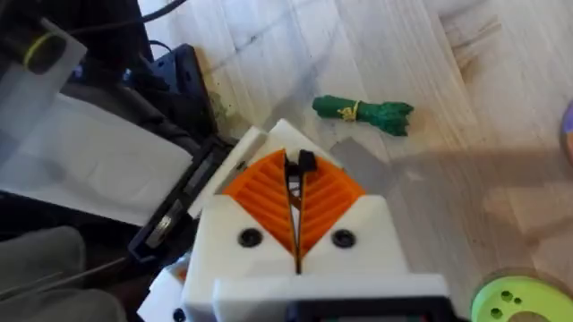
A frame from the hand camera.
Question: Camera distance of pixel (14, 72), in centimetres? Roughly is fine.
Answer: 14 cm.

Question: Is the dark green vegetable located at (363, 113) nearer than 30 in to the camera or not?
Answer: Yes.

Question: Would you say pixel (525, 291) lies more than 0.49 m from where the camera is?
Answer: No.

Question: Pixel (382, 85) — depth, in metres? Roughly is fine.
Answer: 0.36 m.

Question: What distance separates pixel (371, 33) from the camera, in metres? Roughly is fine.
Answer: 0.37 m.

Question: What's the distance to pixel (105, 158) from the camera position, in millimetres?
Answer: 186 mm.

